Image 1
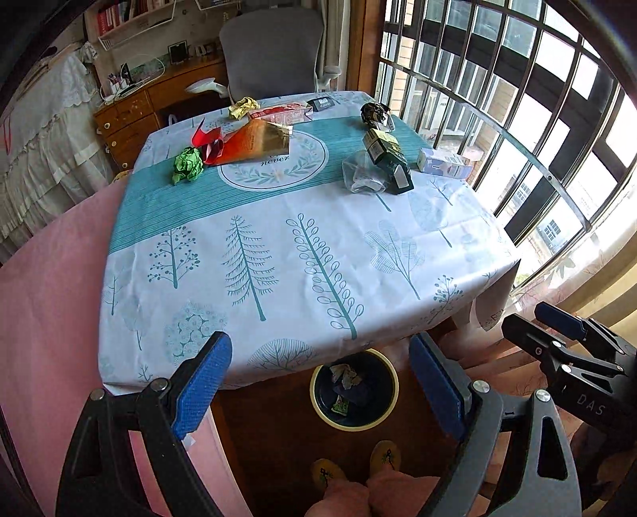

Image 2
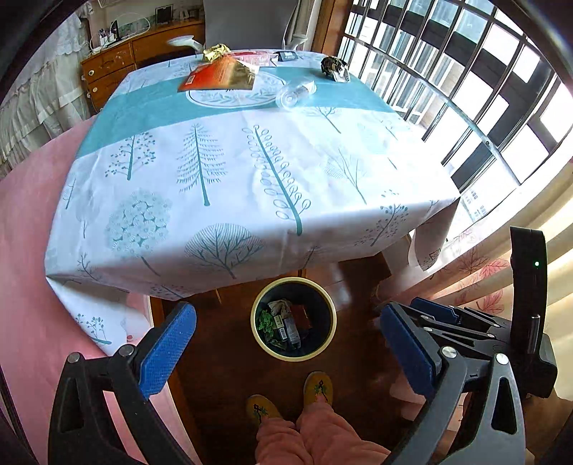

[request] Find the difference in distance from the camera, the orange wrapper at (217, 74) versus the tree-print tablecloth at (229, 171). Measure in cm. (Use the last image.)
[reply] 9.5 cm
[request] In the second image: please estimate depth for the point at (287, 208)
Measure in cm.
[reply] 23.4 cm
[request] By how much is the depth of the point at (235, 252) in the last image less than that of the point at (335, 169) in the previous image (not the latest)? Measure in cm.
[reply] 17.2 cm
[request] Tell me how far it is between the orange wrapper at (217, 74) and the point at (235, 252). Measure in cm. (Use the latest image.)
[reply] 38.3 cm
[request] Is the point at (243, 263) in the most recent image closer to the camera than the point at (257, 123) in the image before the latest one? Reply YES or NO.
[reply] YES
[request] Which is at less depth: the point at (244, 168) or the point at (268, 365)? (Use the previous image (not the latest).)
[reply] The point at (268, 365)
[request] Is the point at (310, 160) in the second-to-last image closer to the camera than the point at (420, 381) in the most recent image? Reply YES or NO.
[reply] NO
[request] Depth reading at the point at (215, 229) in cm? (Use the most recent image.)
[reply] 21.3 cm
